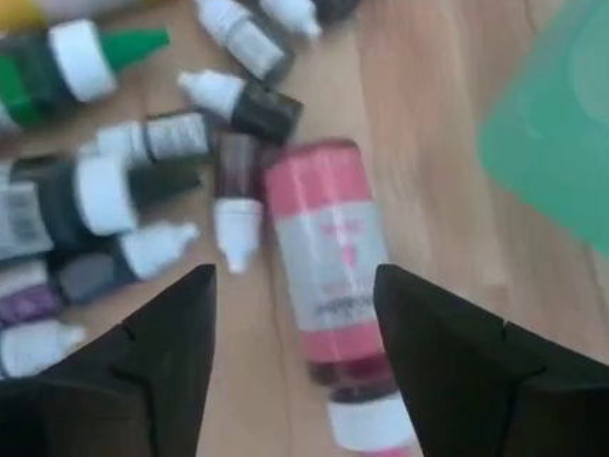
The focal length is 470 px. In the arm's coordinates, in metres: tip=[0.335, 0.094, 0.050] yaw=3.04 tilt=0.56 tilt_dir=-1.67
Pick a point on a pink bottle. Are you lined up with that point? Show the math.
Pink bottle: at (325, 264)
Spot straight below the gripper: (284, 284)
Offset right in the image ~ 0.011 m
Offset up in the image ~ 0.006 m
Image right, in the arm's axes = (cos(yaw), sin(yaw)) = (cos(3.04), sin(3.04)) = (-0.995, 0.101)
Image up, in the arm's axes = (-sin(yaw), cos(yaw)) = (-0.101, -0.995)
Move = offset right * image right + offset up * image up = 0.011 * (-0.995, 0.101) + 0.006 * (-0.101, -0.995) = (-0.012, -0.005) m
New position = tip + move = (0.335, 0.094) + (-0.012, -0.005) = (0.323, 0.089) m
Distance to move = sqrt((-0.012)**2 + (-0.005)**2) = 0.013 m
Lined up (within 0.02 m)? 0.013 < 0.02, so yes
